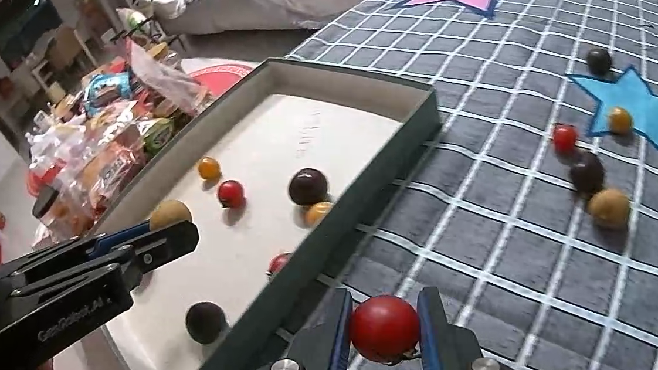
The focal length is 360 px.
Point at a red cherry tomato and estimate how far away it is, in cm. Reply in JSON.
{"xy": [383, 323], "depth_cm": 10.5}
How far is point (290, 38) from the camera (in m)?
1.701
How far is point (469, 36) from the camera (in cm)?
36.6
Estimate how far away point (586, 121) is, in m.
0.253
